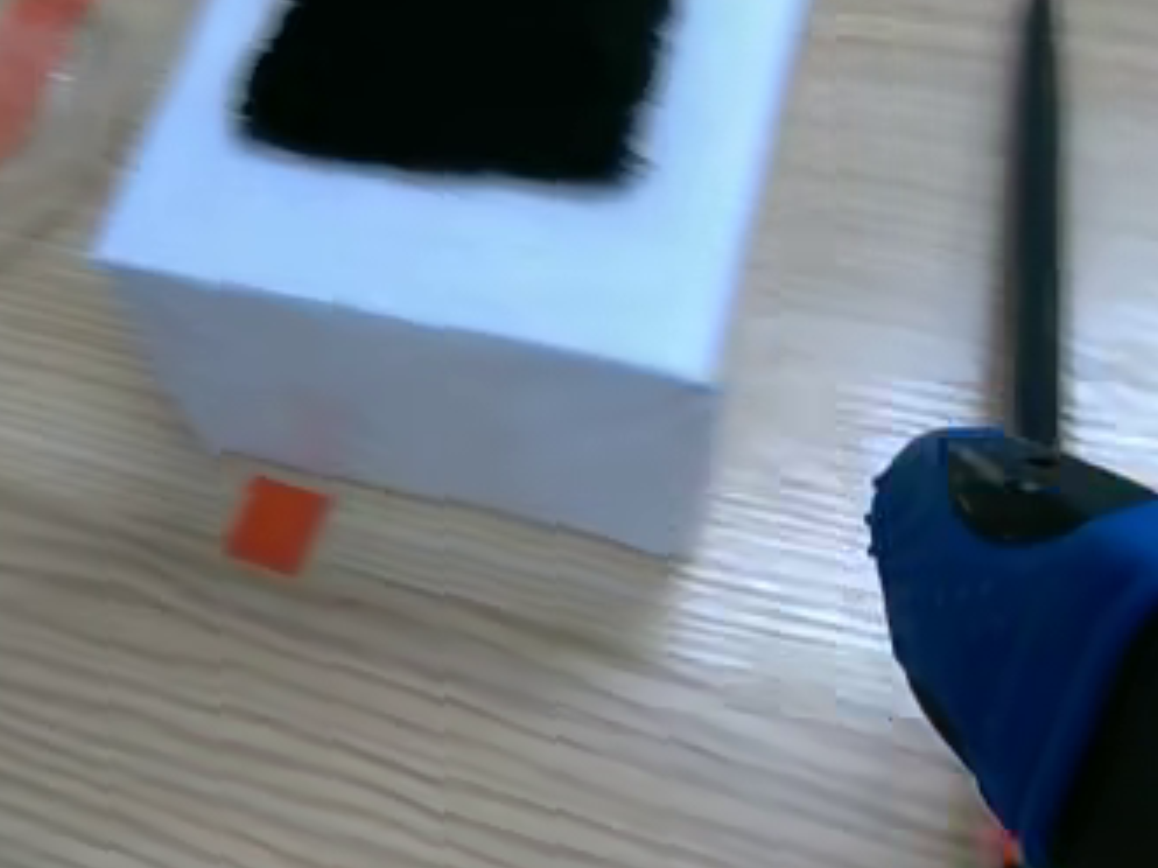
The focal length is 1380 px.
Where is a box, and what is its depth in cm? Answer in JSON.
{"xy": [502, 348], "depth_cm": 22.4}
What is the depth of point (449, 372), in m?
0.24
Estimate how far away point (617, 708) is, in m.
0.28
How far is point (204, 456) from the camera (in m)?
0.31
